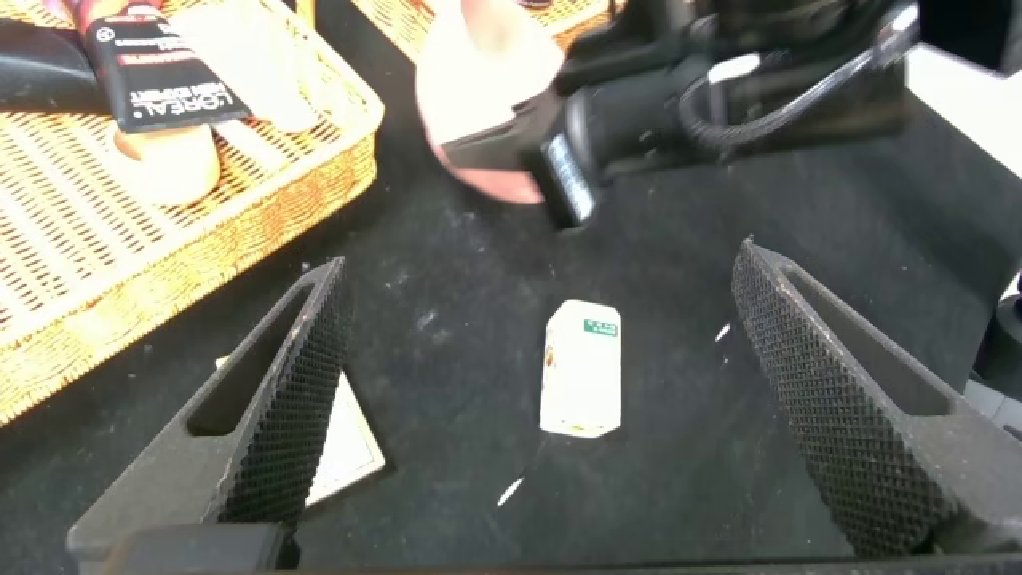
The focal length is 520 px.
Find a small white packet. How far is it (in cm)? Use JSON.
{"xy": [582, 371], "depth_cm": 32.3}
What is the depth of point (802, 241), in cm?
47.8
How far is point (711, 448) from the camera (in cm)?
36.4
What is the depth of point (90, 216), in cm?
32.0
